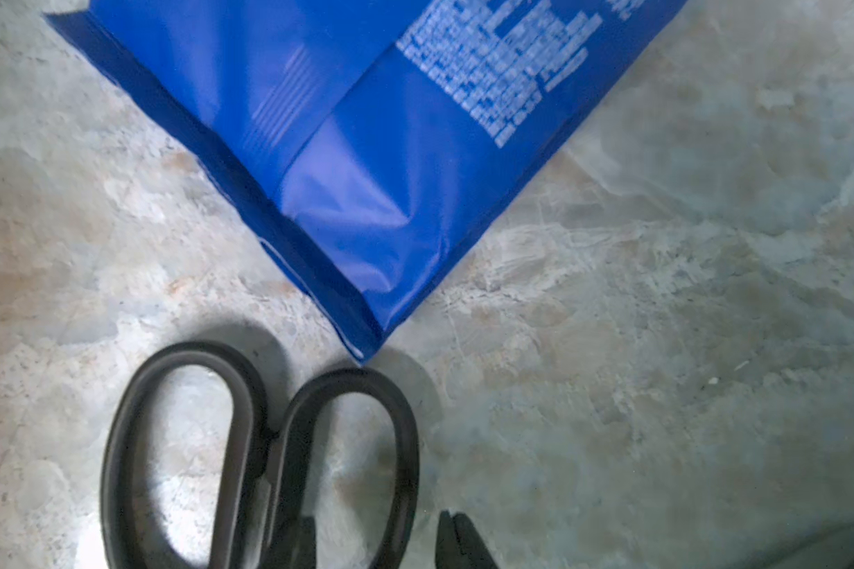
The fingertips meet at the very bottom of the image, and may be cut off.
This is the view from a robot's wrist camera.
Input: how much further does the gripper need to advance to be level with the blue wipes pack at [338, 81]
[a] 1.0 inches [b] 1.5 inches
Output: b
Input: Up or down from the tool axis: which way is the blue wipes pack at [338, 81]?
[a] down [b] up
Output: b
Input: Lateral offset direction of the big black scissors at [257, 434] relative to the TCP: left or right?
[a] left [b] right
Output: a
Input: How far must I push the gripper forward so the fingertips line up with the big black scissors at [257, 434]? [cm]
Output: 1.9 centimeters.
